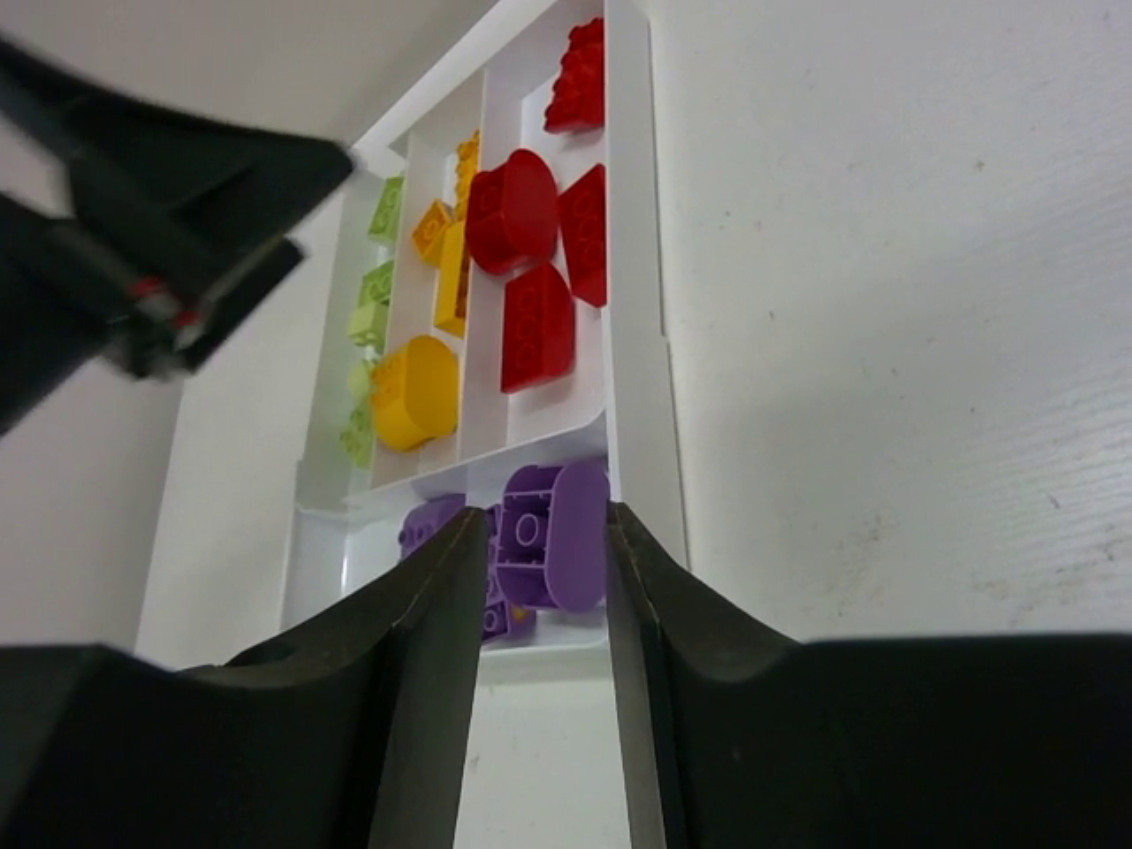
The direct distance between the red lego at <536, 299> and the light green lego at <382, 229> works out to 7.8 inches.
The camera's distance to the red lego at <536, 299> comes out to 13.7 inches.
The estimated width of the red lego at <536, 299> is 1.4 inches.
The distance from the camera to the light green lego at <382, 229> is 19.4 inches.
